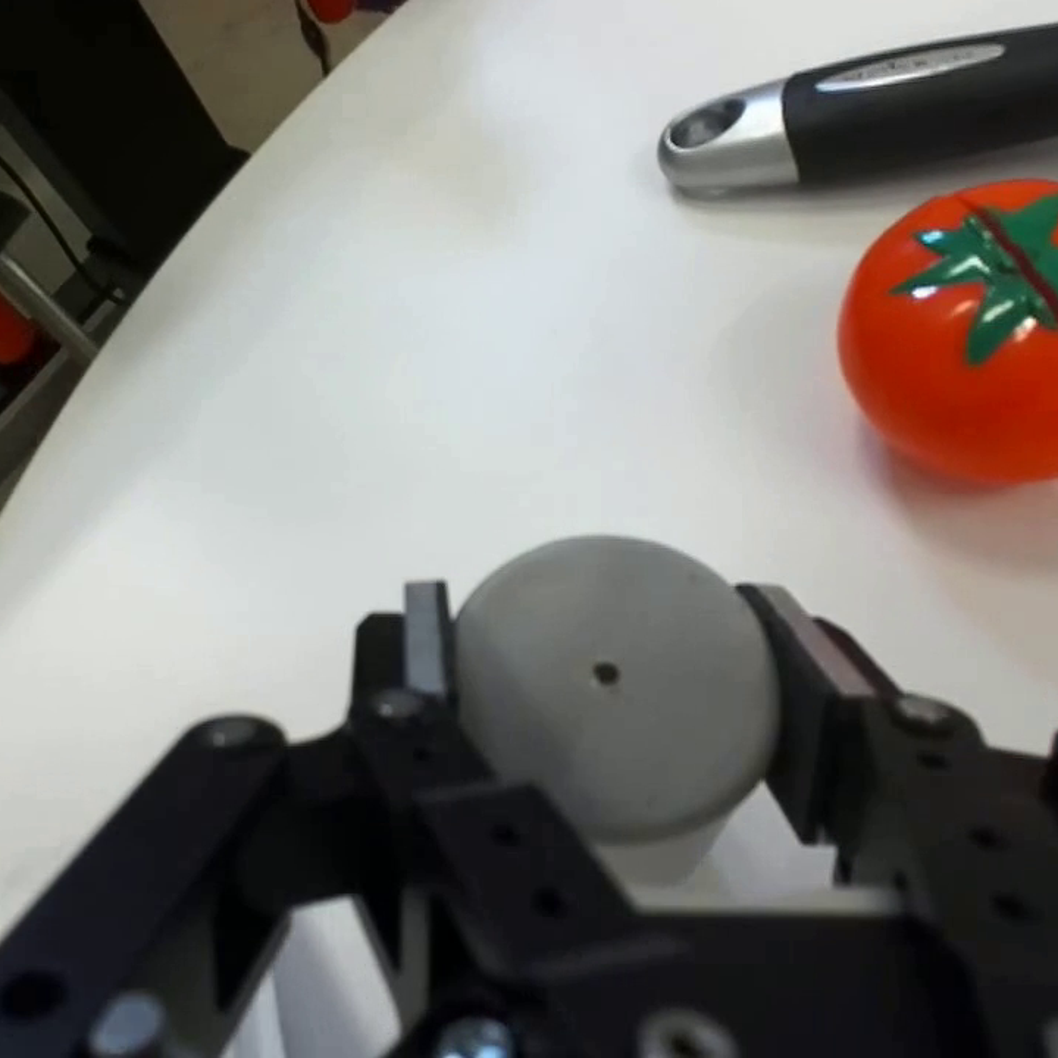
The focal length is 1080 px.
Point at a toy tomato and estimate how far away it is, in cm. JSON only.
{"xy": [1023, 332], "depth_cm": 18.0}
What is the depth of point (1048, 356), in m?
0.18
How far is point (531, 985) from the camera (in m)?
0.08
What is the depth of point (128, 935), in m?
0.09
